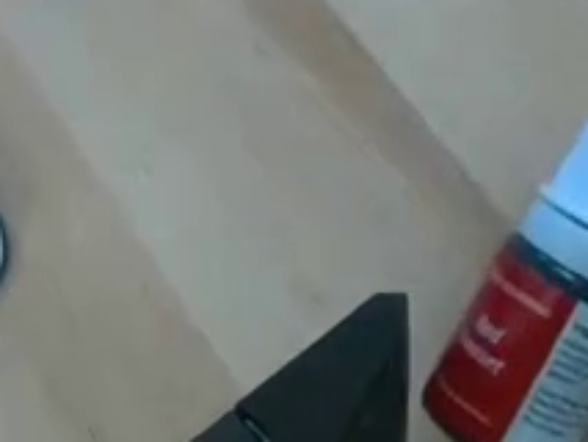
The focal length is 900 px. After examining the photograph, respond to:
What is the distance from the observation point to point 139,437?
0.128 meters

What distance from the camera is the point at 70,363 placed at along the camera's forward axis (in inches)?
5.24

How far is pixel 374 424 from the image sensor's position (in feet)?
0.255

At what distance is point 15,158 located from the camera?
0.451 feet

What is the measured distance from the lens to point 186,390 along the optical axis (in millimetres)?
124

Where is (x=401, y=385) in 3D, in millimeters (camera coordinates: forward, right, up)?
(88, 11, -16)

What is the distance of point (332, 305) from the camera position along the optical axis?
0.373 feet

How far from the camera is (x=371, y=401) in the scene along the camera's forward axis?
0.259ft

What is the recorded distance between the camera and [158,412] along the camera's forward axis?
126mm

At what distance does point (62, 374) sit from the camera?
0.439ft

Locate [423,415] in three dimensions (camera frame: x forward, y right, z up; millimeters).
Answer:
(108, 16, -23)
